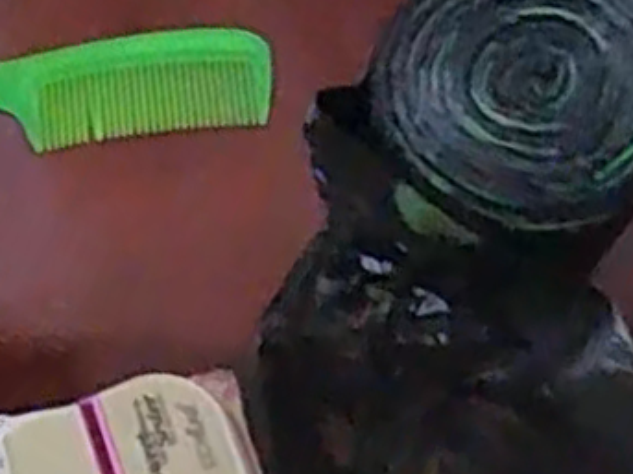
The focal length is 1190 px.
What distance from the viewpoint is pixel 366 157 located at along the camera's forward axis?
362 mm

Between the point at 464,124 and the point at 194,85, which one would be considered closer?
the point at 464,124

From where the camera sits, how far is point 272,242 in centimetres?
51.1

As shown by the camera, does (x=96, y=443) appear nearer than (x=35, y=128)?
Yes

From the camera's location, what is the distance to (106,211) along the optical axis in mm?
513

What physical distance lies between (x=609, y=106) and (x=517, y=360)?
8.6cm

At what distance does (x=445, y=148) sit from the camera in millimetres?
356

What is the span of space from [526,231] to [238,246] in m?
0.18

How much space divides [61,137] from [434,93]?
212mm

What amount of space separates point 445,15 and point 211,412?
0.15 m

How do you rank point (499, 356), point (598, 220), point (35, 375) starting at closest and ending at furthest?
point (598, 220) → point (499, 356) → point (35, 375)

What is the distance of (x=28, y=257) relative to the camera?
505 millimetres

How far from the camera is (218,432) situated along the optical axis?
387 mm

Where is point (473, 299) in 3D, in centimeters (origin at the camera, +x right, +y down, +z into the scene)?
(5.0, 2.0, 38.6)

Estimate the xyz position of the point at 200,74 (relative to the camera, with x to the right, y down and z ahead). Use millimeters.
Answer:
(-51, -71, 517)

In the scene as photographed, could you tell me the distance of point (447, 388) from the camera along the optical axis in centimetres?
39.8

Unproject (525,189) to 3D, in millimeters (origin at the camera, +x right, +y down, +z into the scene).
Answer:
(61, -14, 353)

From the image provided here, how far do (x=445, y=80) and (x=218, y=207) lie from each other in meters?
0.17

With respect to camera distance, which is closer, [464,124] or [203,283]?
[464,124]

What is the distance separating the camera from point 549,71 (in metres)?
0.37

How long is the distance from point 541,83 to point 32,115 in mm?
244

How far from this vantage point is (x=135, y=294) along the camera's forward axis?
0.50 metres

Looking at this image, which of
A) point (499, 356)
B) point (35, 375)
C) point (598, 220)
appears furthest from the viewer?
point (35, 375)
